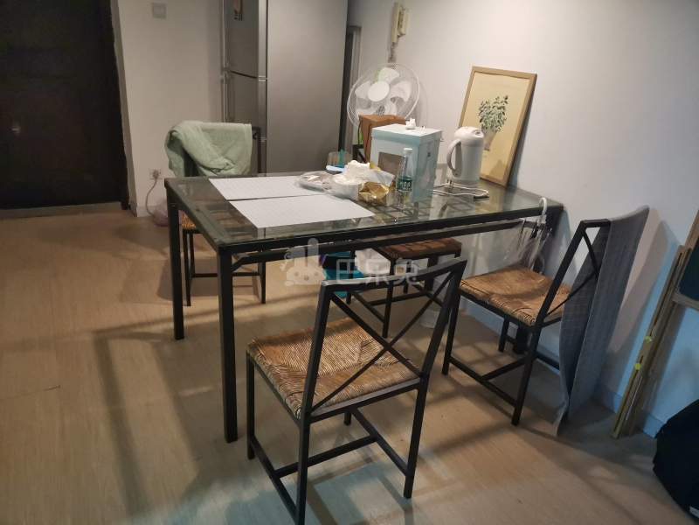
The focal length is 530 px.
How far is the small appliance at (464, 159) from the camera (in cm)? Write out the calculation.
Opposite edges: (468, 126), (460, 184)
True size ≈ 26.5 cm
Size in the image = √((468 − 460)² + (184 − 126)²) = 59 px
Depth = focal length × true size ÷ size in the image = 530 × 26.5 ÷ 59 = 238.1 cm
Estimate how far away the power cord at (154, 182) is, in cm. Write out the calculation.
Opposite edges: (157, 169), (148, 215)
True size ≈ 34.0 cm
Size in the image = √((157 − 148)² + (215 − 169)²) = 47 px
Depth = focal length × true size ÷ size in the image = 530 × 34.0 ÷ 47 = 383.4 cm
